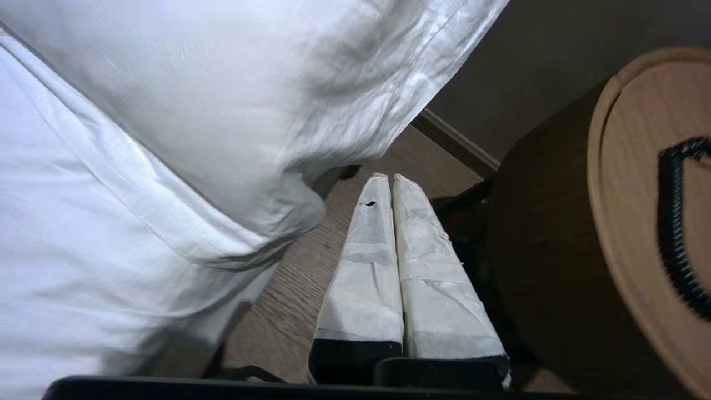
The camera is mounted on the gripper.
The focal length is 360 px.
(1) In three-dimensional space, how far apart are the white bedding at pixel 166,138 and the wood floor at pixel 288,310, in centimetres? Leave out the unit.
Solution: 64.7
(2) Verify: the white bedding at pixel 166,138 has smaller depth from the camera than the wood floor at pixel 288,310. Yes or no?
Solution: Yes
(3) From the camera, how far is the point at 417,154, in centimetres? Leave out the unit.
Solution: 101.3
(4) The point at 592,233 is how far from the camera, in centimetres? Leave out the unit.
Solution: 31.2
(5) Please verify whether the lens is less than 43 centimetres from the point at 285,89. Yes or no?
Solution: Yes
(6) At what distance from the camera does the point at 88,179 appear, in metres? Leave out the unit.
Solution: 0.226
